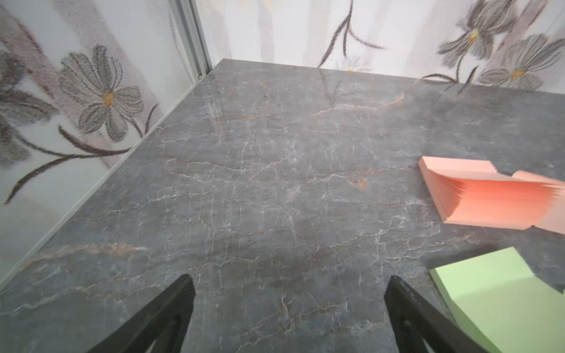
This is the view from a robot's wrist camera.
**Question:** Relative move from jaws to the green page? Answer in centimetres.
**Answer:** 15.7 cm right, 5.6 cm down and 2.2 cm forward in the hand's frame.

